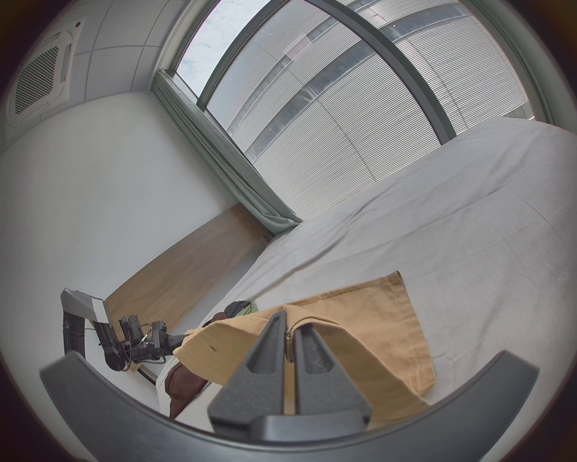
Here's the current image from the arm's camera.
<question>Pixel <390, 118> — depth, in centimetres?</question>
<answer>Around 74.8cm.</answer>
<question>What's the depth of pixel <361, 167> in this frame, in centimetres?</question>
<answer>Roughly 97.8cm.</answer>
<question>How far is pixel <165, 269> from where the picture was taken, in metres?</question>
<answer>It's about 0.806m away.</answer>
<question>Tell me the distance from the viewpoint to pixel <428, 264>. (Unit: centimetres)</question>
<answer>I'd estimate 23.7cm.</answer>
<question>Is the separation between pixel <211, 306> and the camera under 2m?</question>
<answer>yes</answer>
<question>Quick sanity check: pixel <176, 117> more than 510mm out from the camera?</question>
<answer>yes</answer>
